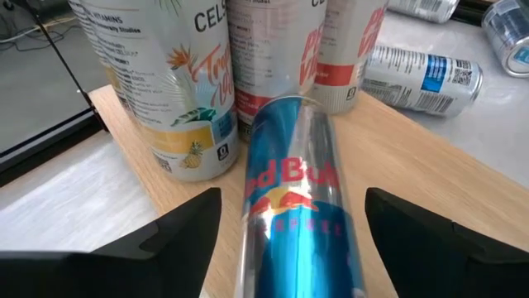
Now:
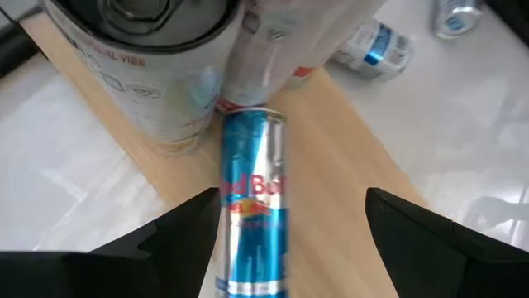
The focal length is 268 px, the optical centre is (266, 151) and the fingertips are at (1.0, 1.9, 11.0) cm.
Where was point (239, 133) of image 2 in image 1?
[264, 122]
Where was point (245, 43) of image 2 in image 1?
out of view
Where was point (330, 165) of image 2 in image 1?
[411, 187]
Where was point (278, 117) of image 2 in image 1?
[315, 101]
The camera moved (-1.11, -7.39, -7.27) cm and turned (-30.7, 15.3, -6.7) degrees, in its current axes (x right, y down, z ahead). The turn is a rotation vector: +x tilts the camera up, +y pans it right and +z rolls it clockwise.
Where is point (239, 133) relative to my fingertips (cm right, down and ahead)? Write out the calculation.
Match in image 1: (264, 122)
Lens distortion: small
With the camera's turn undone = (264, 122) rotated by (30.7, -15.3, 6.7) degrees = (194, -61)
Parallax in y = -61 - 133 = -194 px
Pixels from centre = -61 - 151 = -212 px
Depth = (focal length * move down - pixels from centre * move ahead) / parallax = (268 * (-7.39) - (-212) * (-7.27)) / (-194) = (-1980.52 - 1541.24) / (-194) = -3521.76 / (-194) = 18.2 cm
Right of the camera = (x - centre x) * depth / focal length = (239 - 266) * 18.2 / 268 = -1.8 cm
Down from the camera = (y - centre y) * depth / focal length = (133 - 151) * 18.2 / 268 = -1.2 cm
From the fingertips = (right, down, depth) - fingertips = (-1.8, -1.2, 18.2) - (1.0, 1.9, 11.0) = (-2.8, -3.1, 7.2) cm
Between the fingers? no
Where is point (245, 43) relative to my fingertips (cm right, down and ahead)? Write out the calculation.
Match in image 1: out of view, so can't triangulate
Depth by eye ≈ 11.8 cm
Right of the camera = (x - centre x) * depth / focal length = (245 - 266) * 11.8 / 268 = -0.9 cm
Down from the camera = (y - centre y) * depth / focal length = (43 - 151) * 11.8 / 268 = -4.8 cm
From the fingertips = (right, down, depth) - fingertips = (-0.9, -4.8, 11.8) - (1.0, 1.9, 11.0) = (-1.9, -6.7, 0.8) cm
Between the fingers? no
